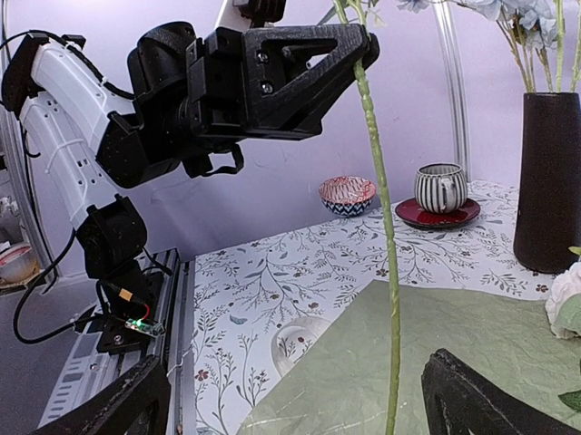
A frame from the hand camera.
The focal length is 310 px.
Q1. what is distance between the black vase seen at <549, 201> and the small patterned bowl seen at <348, 195>
Give it in centimetres. Digits only.
A1. 39.9

Q2. i wonder if the small patterned bowl is wider than 7 centimetres
Answer yes or no.
A2. Yes

